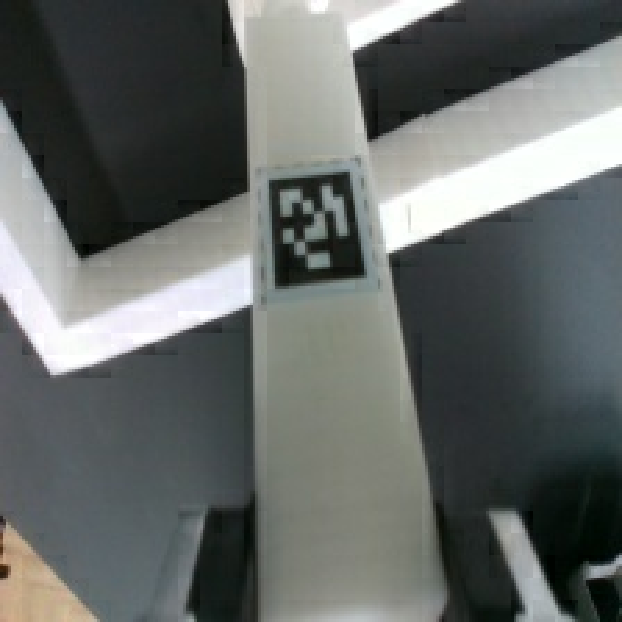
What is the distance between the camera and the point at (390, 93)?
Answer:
0.225 m.
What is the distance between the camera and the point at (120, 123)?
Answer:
0.223 m.
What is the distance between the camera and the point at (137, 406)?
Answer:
0.321 m.
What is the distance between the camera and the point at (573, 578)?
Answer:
0.485 m.
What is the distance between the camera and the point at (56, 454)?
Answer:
0.340 m.
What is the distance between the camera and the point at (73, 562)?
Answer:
0.413 m.
